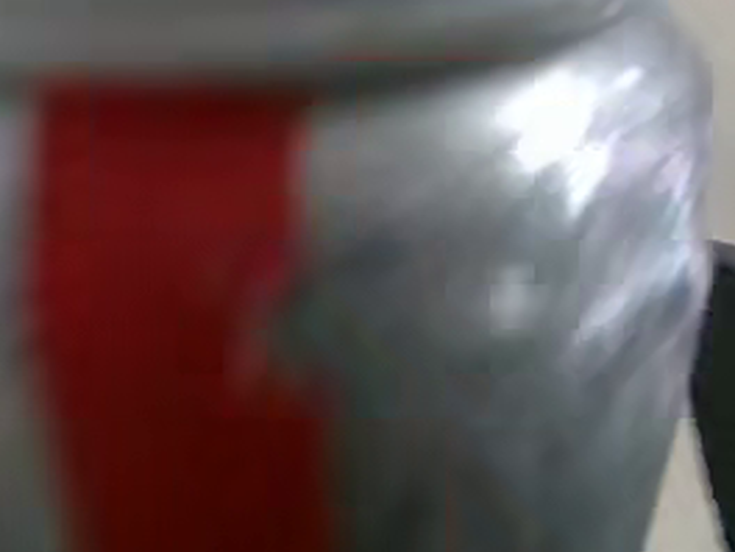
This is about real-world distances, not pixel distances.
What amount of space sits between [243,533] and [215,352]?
1.3cm

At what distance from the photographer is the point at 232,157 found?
66 mm

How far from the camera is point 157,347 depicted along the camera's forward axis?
0.068 m

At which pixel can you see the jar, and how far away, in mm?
(226,338), 70 mm

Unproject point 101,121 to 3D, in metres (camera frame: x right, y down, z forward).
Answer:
(-0.016, -0.009, 0.065)

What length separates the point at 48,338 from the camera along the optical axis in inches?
2.60

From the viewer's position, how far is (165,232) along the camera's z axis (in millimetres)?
64

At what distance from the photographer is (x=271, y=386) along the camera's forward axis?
0.071 m

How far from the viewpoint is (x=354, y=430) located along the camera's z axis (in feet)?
0.237

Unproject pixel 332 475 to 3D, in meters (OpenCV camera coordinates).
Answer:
(-0.002, 0.013, 0.073)

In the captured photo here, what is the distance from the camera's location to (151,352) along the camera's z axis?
0.069 meters

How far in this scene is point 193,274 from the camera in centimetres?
6.7
